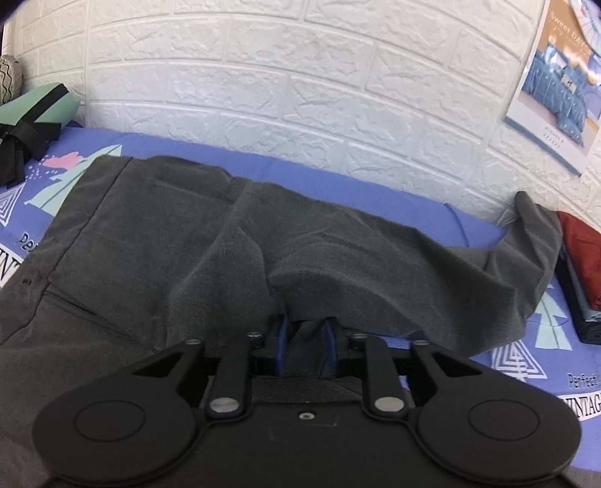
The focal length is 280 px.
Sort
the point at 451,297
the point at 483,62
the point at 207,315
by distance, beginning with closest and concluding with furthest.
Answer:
the point at 207,315, the point at 451,297, the point at 483,62

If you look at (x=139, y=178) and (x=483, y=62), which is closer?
(x=139, y=178)

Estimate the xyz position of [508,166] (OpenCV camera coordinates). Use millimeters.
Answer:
(310, -140, 334)

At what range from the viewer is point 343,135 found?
0.36 metres

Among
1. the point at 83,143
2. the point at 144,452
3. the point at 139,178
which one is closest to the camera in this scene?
the point at 144,452

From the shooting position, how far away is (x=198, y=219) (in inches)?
7.96

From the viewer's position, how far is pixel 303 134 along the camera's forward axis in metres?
0.37

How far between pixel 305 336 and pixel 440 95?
13.61 inches

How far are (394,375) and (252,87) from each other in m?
0.38

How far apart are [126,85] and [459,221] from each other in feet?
1.83

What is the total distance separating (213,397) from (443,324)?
167 millimetres

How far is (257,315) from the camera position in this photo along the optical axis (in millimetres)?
144

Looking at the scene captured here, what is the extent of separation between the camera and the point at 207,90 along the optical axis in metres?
0.33

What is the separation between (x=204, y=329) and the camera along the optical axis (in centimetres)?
13.7

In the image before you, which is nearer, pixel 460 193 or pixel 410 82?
pixel 410 82

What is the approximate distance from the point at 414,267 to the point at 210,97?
1.175 ft

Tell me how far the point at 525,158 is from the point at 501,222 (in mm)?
125

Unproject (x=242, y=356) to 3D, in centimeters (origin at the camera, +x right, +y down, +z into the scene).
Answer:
(-2.1, 3.3, 8.4)

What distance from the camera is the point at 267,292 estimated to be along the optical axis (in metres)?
0.15

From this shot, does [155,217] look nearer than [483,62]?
Yes

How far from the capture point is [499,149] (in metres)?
0.32

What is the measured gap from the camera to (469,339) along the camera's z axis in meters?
0.17

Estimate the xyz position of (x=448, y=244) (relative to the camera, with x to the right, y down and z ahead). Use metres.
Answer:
(0.156, -0.012, 0.283)
